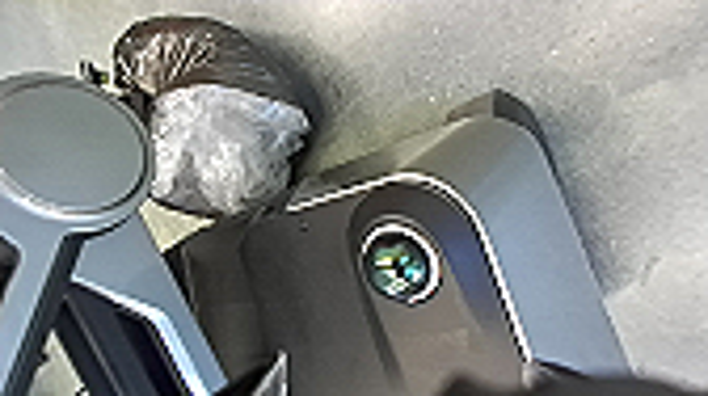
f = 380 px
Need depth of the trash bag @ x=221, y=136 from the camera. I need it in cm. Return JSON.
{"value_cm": 49.2}

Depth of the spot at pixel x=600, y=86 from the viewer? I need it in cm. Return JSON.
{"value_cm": 38.9}

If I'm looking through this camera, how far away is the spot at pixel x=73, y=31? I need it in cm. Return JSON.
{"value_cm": 92.2}

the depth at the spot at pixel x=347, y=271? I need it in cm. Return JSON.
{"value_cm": 27.8}

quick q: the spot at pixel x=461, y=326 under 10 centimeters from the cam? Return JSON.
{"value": false}

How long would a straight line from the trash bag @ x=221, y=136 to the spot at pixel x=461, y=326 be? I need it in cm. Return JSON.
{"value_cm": 38.7}

